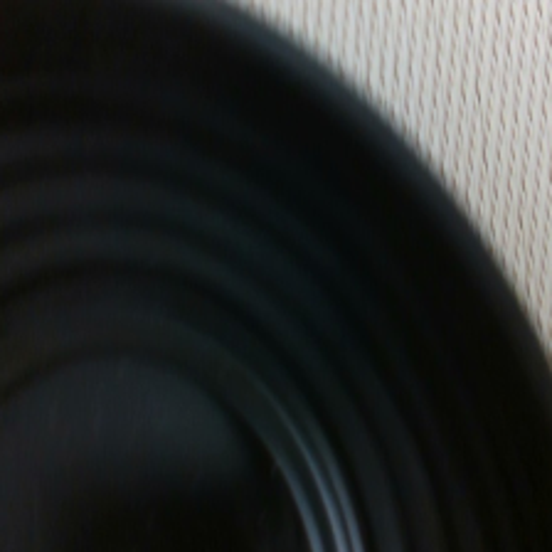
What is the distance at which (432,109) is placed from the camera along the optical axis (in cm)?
11.4

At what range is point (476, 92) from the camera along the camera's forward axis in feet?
0.375

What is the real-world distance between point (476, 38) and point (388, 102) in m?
0.018

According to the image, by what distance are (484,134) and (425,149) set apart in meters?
0.011

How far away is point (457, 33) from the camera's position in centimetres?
11.4

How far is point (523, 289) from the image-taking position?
0.114 meters

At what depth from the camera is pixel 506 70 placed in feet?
0.376

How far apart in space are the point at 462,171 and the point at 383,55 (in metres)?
0.021

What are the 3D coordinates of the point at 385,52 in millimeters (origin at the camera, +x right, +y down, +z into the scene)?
(19, -28, 114)

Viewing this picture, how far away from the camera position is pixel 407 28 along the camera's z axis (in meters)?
0.114

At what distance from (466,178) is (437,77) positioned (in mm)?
14

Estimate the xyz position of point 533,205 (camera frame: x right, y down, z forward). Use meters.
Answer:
(0.047, -0.009, 0.115)

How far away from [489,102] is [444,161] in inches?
0.43

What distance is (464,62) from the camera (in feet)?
0.375

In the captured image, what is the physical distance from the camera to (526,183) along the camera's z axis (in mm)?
115

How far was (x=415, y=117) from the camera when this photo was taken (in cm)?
11.4

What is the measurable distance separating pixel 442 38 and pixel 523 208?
0.026m

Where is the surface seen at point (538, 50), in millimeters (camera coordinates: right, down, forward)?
(47, -28, 115)
